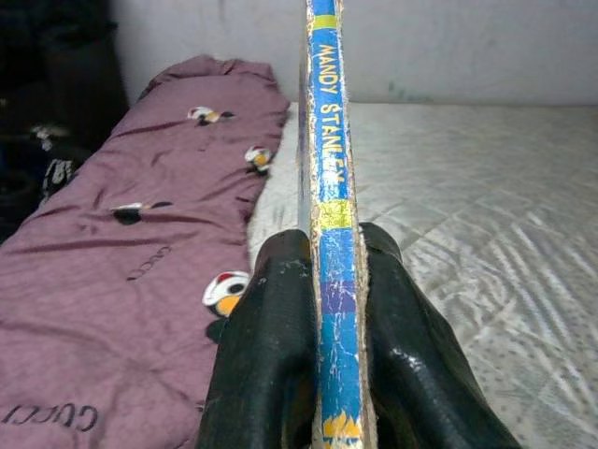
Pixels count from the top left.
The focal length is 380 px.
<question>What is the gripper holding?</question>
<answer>A thin book with a blue spine</answer>
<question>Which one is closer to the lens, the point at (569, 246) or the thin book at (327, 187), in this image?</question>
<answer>The thin book at (327, 187) is closer.</answer>
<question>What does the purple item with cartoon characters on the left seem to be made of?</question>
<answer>It seems to be made of soft fabric.</answer>
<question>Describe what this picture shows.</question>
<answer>Two black gripper fingers hold a thin, worn book with a blue spine above a pale, wrinkled surface, with a purple cartoon-print cloth item on the left.</answer>
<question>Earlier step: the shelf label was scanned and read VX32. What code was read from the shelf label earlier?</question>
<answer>VX32</answer>
